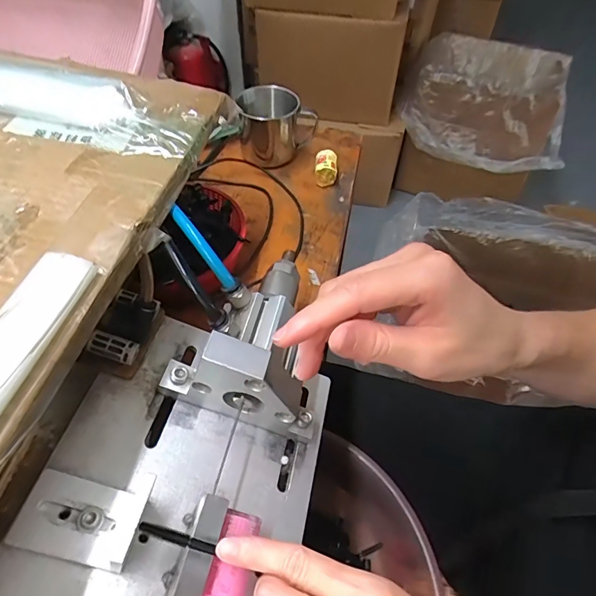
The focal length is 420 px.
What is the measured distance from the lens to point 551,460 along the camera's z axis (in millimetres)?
408

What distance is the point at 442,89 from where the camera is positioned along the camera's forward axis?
1248mm

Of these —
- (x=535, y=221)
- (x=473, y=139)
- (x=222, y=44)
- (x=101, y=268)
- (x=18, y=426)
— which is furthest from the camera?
(x=222, y=44)

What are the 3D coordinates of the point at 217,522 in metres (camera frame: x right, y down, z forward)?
(-0.043, 0.119, 0.224)

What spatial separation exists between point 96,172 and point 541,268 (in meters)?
0.896

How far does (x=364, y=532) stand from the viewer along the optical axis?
53.6cm

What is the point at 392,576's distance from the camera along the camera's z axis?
0.469 m

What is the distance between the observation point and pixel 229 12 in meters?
1.498

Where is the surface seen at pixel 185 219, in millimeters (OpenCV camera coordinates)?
(-72, -50, 270)

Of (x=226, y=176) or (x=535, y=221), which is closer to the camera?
(x=226, y=176)

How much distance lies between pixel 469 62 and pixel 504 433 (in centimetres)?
128.0

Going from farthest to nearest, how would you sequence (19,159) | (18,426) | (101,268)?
(19,159), (101,268), (18,426)

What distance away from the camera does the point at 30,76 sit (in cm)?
30.1

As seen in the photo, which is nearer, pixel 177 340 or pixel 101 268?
pixel 101 268

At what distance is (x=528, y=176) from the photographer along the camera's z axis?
53.00 inches

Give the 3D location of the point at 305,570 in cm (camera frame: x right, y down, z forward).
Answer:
(0.3, 12.8, 19.9)

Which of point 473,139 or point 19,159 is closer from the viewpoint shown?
point 19,159

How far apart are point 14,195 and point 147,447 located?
0.172 meters

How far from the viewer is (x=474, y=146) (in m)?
1.329

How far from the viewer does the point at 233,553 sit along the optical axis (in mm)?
212

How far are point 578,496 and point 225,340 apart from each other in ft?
1.032

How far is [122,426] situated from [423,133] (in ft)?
4.422

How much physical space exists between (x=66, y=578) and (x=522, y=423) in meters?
0.410
